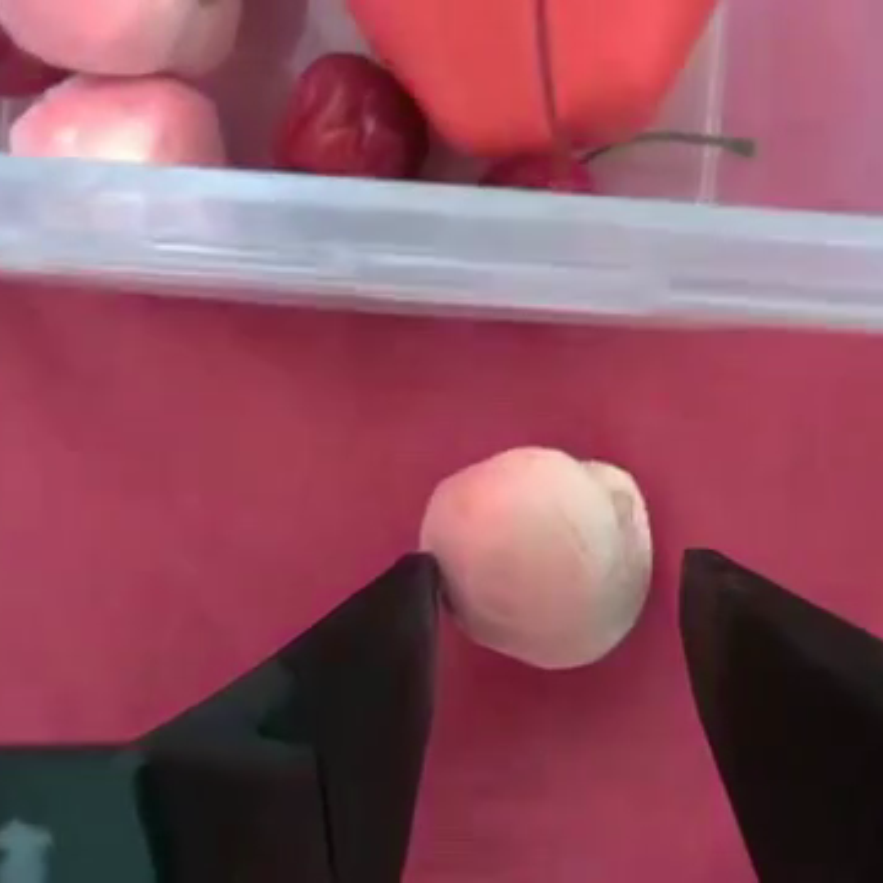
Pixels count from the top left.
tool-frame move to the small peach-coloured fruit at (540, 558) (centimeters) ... left by 0.2, up by 0.5 and back by 0.1
